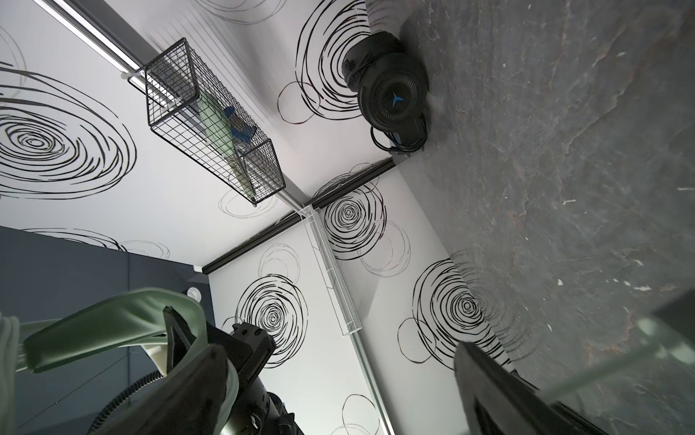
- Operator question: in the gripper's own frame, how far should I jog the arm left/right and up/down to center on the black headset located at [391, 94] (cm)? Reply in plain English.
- The in-plane displacement from the gripper axis to the black headset located at [391, 94] amounts to 7.8cm to the right and 7.7cm up.
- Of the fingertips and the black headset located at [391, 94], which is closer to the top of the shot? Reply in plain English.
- The black headset located at [391, 94] is nearer the top of the shot than the fingertips.
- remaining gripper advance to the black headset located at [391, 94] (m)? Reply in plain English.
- Along the gripper's pointing direction, the black headset located at [391, 94] lies ahead of the fingertips by 0.317m.
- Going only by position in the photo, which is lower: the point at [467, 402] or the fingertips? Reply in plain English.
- The point at [467, 402] is lower in the photo.
